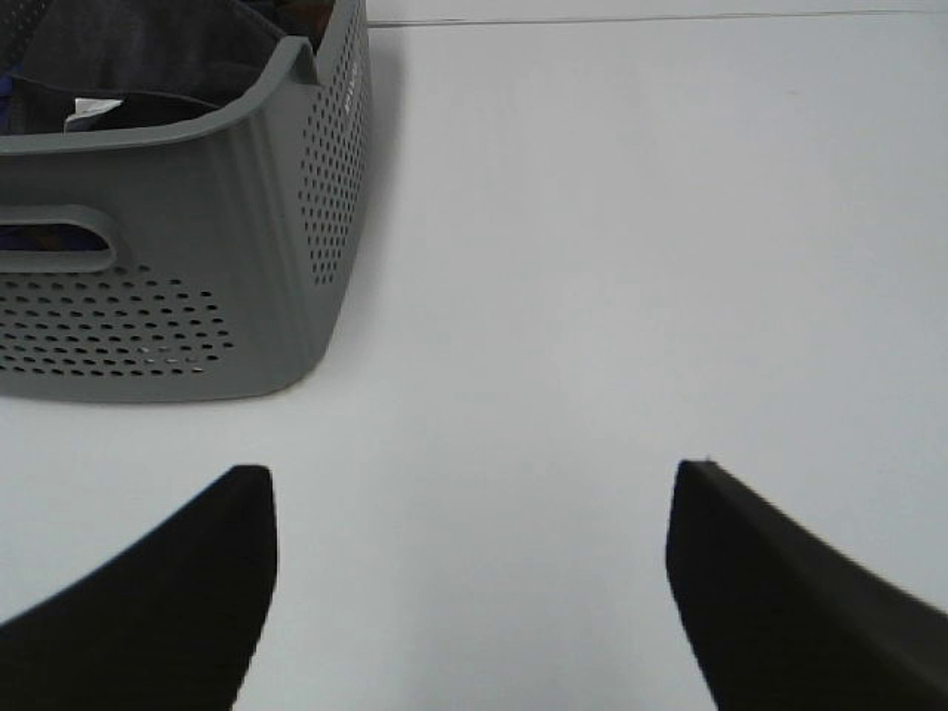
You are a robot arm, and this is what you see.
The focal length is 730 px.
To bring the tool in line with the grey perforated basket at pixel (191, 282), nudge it left.
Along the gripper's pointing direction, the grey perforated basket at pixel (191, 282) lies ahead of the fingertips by 22.6 centimetres.
